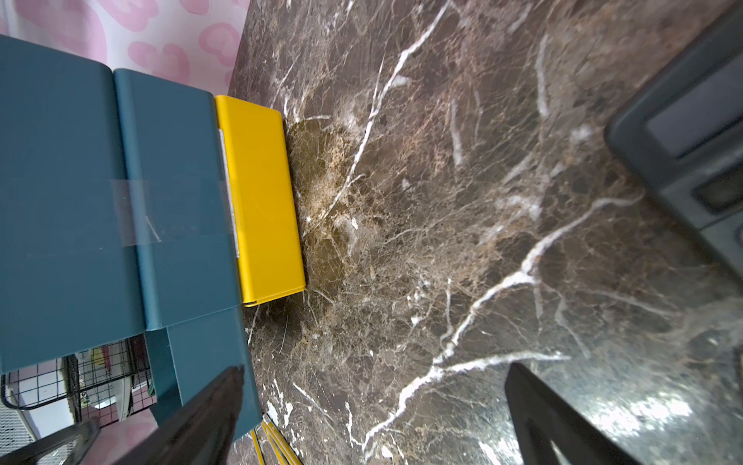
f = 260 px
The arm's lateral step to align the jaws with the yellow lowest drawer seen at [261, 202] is 11.6 cm to the left.
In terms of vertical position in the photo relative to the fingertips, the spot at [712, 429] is further down.
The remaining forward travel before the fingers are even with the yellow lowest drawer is 19.8 cm.
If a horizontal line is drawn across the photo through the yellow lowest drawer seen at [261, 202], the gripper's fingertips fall below it.
